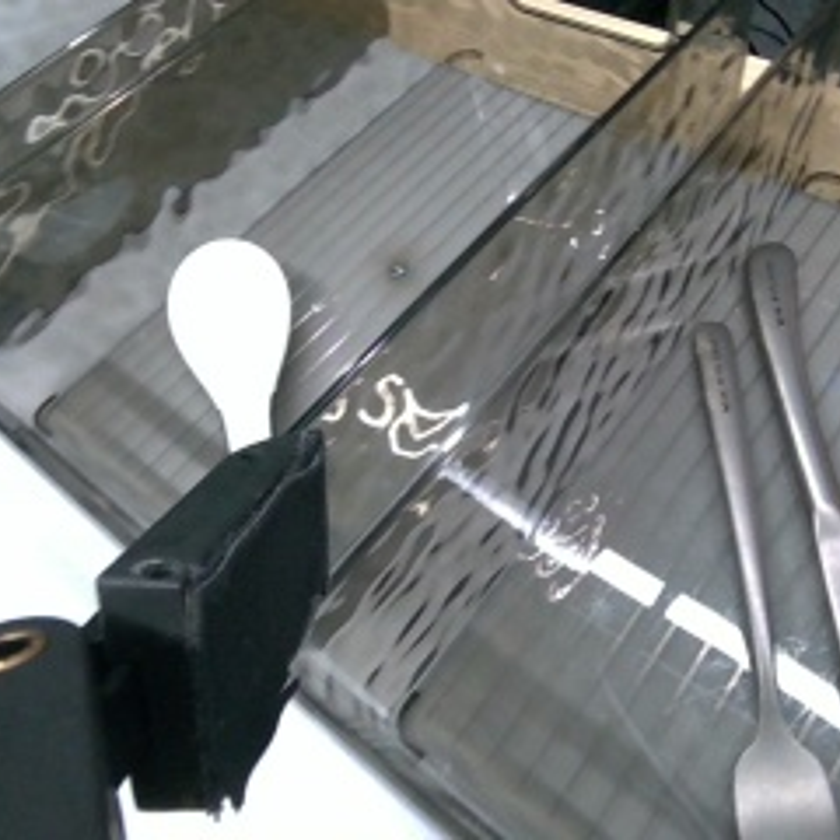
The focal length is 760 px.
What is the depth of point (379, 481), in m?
0.21
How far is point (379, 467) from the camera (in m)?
0.20
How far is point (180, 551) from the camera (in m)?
0.07
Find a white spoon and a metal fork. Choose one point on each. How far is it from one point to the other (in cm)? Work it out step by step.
White spoon: pixel (229, 316), depth ≈ 27.0 cm
Metal fork: pixel (743, 526), depth ≈ 21.9 cm
Gap across the image ≈ 18.0 cm
Depth gap = 27.0 - 21.9 = 5.1 cm
Straight-line distance = √(gap across the image² + depth gap²) = √(18.0² + 5.1²) = 18.7 cm
